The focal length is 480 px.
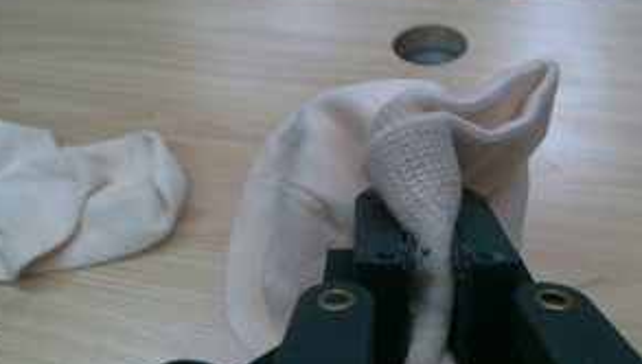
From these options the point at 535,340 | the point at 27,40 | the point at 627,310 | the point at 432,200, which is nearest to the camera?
the point at 535,340

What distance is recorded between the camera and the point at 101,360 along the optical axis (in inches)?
7.62

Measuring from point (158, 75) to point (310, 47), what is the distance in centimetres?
10.1

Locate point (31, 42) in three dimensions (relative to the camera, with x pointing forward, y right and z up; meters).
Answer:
(0.382, -0.211, 0.102)

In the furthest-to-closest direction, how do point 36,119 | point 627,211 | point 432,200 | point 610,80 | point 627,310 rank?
1. point 36,119
2. point 610,80
3. point 627,211
4. point 627,310
5. point 432,200

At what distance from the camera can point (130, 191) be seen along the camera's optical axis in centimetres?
23.3

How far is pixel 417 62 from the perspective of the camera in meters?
0.301

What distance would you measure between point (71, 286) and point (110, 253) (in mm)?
21

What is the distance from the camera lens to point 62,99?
32.3 cm

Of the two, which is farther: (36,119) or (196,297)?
(36,119)

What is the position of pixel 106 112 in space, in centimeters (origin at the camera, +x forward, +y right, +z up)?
(30.7, -12.8, 4.2)

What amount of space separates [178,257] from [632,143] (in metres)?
0.229

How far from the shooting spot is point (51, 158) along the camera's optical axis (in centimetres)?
25.2

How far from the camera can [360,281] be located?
0.078 metres

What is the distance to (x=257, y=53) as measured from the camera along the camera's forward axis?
331mm

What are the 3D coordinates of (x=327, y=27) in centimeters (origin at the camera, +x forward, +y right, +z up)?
(34.1, 0.6, 10.9)

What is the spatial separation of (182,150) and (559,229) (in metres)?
0.199

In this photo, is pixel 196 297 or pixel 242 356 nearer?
pixel 242 356

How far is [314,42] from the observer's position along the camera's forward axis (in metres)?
0.330

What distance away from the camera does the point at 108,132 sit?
293 mm

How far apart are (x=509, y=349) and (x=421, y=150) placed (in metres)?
0.038

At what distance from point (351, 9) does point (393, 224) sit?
11.68 inches

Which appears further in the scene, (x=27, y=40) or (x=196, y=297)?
(x=27, y=40)
